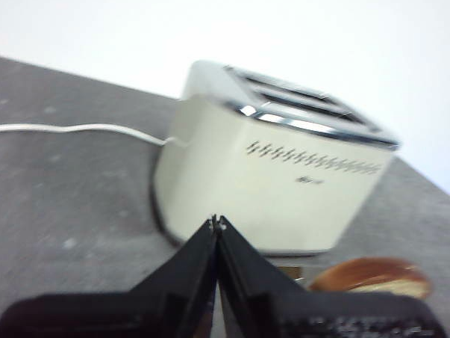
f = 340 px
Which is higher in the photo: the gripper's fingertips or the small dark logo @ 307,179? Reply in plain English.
In the photo, the small dark logo @ 307,179 appears higher than the gripper's fingertips.
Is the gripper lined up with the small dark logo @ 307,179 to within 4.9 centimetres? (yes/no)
no
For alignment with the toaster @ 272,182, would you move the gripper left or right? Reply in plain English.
In the photo, the toaster @ 272,182 is found to the right of the gripper.
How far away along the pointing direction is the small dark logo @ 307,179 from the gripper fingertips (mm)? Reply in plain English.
Moving straight along its axis, the tool tip reaches the level of the small dark logo @ 307,179 after 200 millimetres.
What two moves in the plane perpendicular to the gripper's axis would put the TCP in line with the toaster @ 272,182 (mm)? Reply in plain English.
The sideways and vertical offset from the gripper's axis to the toaster @ 272,182 is 54 millimetres to the right and 66 millimetres down.
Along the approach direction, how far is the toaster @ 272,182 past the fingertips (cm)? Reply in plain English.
The approach-axis offset between the TCP and the toaster @ 272,182 is 18.8 centimetres.
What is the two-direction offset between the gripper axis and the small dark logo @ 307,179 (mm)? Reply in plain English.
The sideways and vertical offset from the gripper's axis to the small dark logo @ 307,179 is 92 millimetres to the right and 69 millimetres down.
